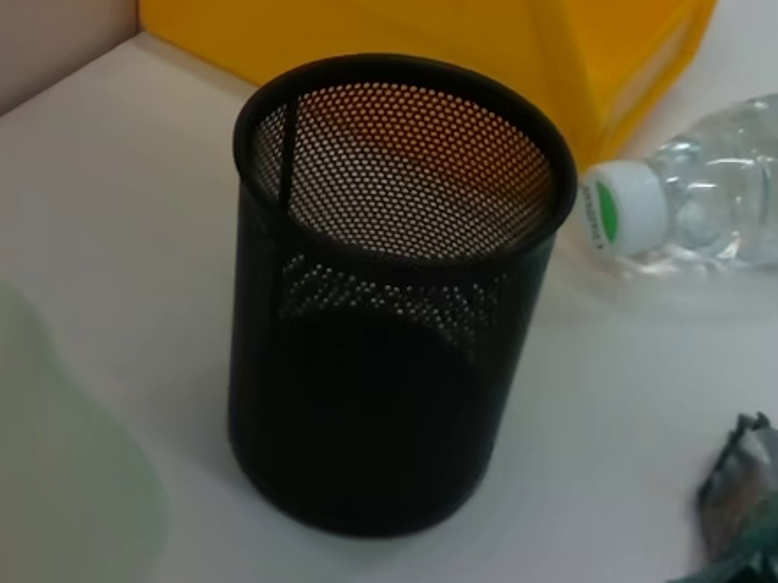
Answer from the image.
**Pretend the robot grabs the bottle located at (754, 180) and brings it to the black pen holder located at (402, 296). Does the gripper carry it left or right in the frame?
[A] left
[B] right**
[A]

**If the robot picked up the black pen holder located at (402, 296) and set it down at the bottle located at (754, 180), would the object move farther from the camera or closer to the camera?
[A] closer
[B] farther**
[B]

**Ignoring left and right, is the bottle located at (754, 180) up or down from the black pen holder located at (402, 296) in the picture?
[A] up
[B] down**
[A]

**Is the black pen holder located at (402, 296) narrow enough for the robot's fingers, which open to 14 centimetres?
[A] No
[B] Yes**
[B]

